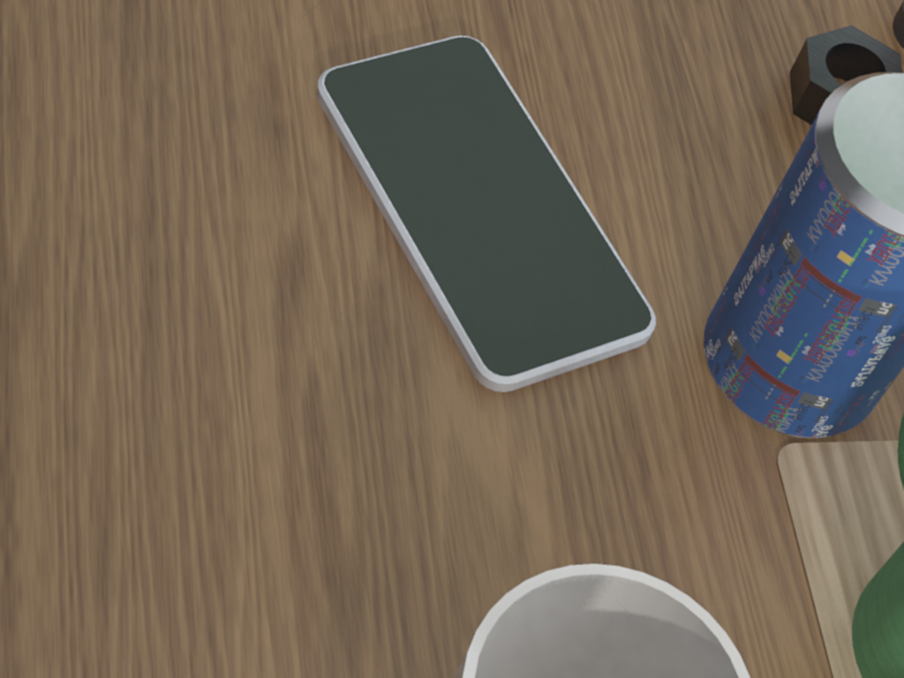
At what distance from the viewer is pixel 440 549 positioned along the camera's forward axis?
22.81 inches

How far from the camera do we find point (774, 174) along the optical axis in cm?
69.5

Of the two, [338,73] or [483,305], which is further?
[338,73]

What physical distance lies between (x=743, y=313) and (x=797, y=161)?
6.2cm

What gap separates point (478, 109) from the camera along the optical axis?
0.674 metres

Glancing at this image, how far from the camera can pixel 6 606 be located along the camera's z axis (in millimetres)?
542

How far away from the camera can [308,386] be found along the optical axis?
604mm

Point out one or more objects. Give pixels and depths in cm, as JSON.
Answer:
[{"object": "can", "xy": [822, 275], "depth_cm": 55.9}]

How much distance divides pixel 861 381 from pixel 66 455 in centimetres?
25.8

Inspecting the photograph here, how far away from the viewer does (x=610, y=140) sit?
2.258ft

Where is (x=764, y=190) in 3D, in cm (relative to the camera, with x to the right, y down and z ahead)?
(11.9, -5.6, 68.9)

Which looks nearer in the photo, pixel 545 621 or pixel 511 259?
pixel 545 621

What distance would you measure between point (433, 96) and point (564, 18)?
0.078 m

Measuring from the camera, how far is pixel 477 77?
682 mm

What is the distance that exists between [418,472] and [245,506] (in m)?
0.058

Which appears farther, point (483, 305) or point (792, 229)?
point (483, 305)

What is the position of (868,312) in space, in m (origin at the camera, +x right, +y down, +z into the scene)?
(0.129, -0.008, 0.562)

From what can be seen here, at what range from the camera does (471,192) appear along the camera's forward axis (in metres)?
0.651
